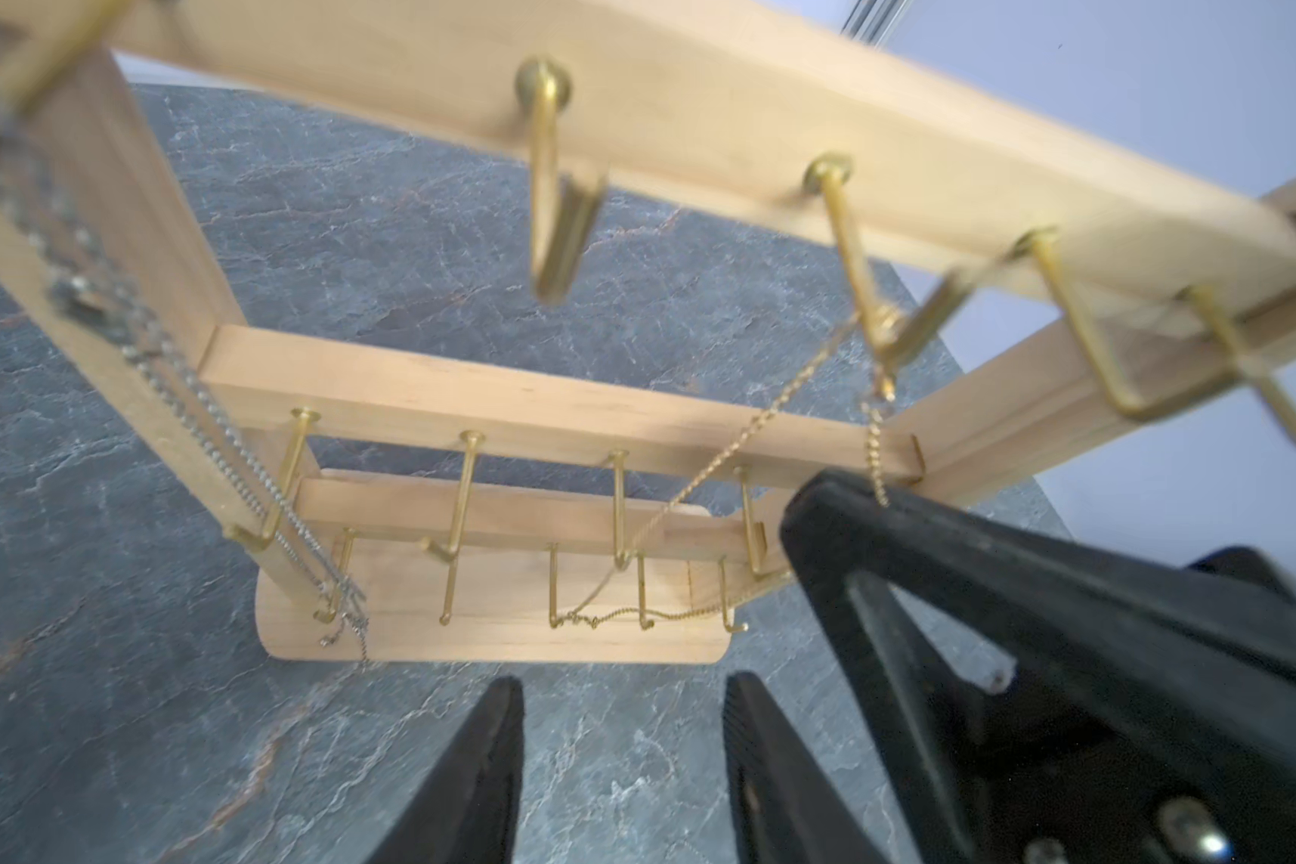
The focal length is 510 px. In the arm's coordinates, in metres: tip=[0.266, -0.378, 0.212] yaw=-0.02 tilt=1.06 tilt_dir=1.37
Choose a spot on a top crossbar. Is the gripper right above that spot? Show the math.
Top crossbar: at (666, 109)
Where the gripper would land: (489, 738)
Gap right in the image ≈ -0.016 m, after correcting for the viewing angle (in raw pixels, the point is right of the landing spot)
Gap up in the image ≈ 0.060 m
Image right, in the arm's axes = (cos(yaw), sin(yaw)) = (cos(-0.02), sin(-0.02)) = (1.000, -0.020)
Image up, in the arm's axes = (-sin(yaw), cos(yaw)) = (0.020, 1.000)
Move = gap right × image right + gap up × image up = -0.016 × (1.000, -0.020) + 0.060 × (0.020, 1.000) = (-0.015, 0.060) m
Target = tip + move = (0.266, -0.378) + (-0.015, 0.060) = (0.251, -0.318) m
Length of the move = √((-0.015)² + 0.060²) = 0.062 m
Lined up (within 0.02 m)? 0.062 ≥ 0.02, so no
